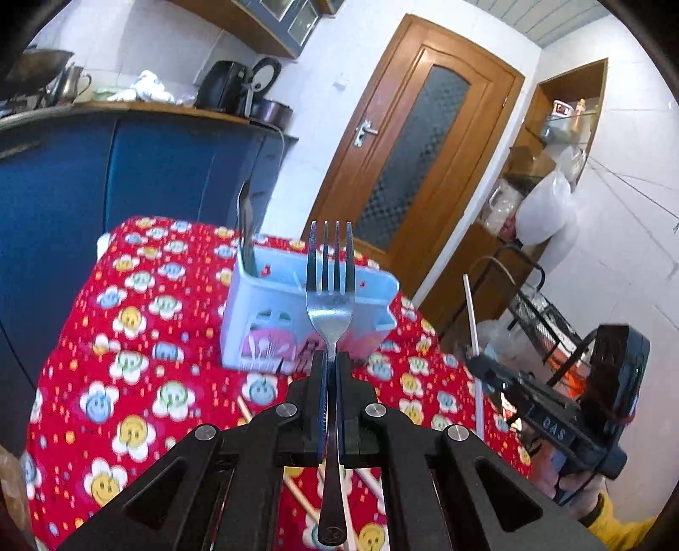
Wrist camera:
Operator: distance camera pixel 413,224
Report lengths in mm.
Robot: Around 1560 millimetres.
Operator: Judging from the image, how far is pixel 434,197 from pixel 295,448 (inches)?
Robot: Around 65.0 inches.
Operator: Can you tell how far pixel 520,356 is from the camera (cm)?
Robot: Around 57.7 centimetres.
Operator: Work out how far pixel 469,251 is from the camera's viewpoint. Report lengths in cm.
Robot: Around 131.2 centimetres.
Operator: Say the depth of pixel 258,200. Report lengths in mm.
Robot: Around 1459 millimetres.
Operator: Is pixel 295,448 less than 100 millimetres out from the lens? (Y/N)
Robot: Y.
